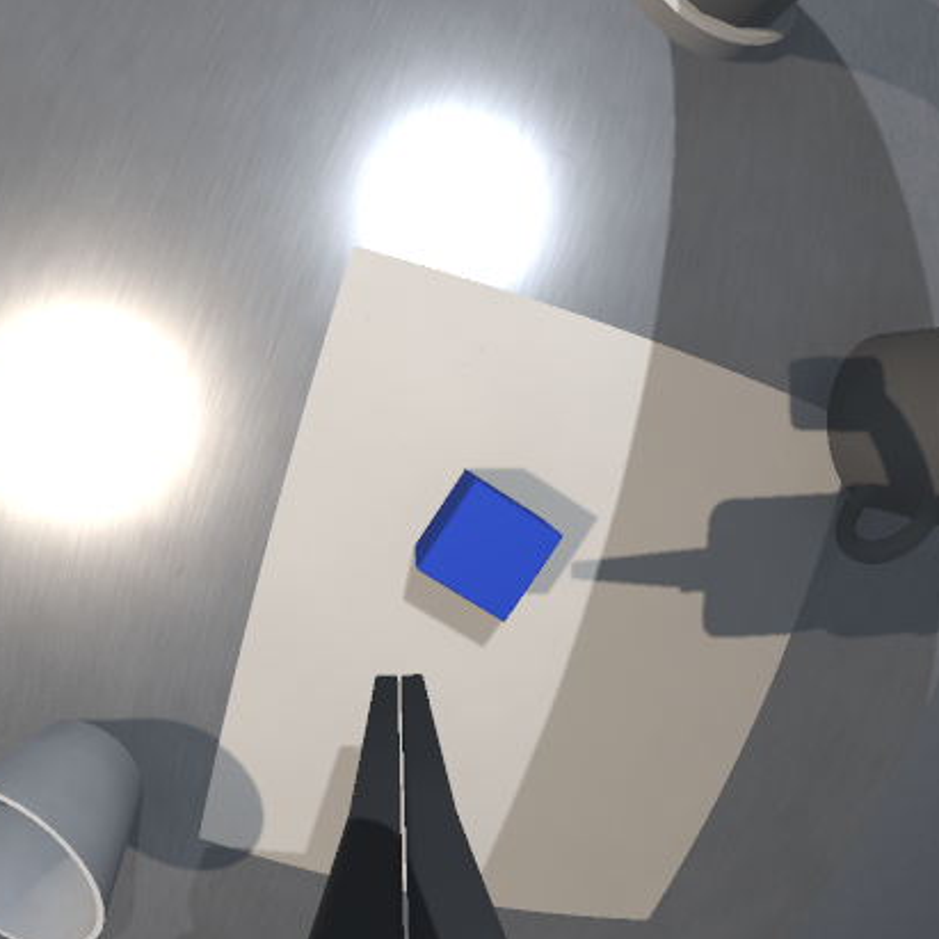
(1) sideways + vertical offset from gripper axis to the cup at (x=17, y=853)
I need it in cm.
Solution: left by 18.4 cm, down by 14.2 cm
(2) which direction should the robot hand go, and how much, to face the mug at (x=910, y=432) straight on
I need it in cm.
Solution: right by 20.4 cm, up by 6.0 cm
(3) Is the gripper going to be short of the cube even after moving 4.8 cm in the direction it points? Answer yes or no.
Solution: yes
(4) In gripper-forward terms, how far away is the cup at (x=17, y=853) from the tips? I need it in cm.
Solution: 7.8 cm
